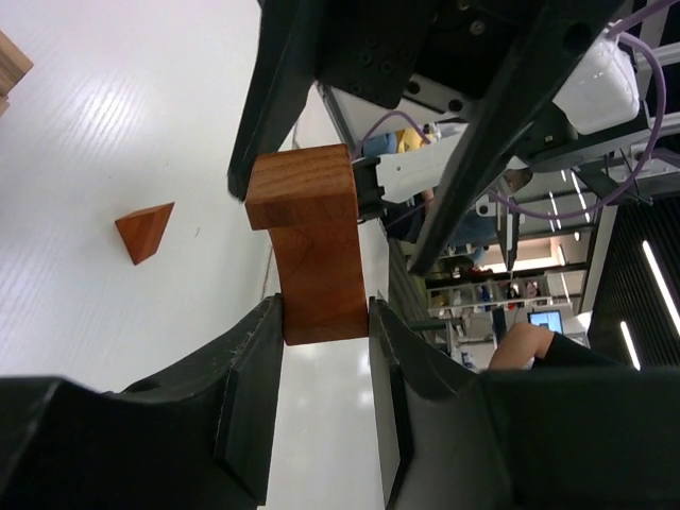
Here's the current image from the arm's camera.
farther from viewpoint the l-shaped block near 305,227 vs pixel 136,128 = Pixel 136,128.
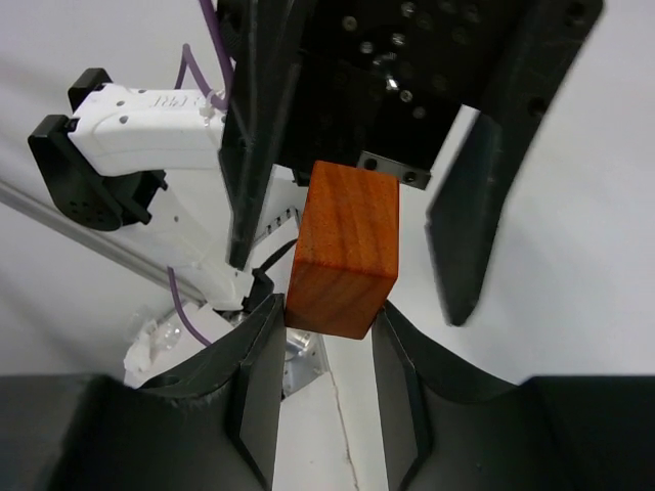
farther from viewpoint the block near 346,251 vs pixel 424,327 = Pixel 424,327.
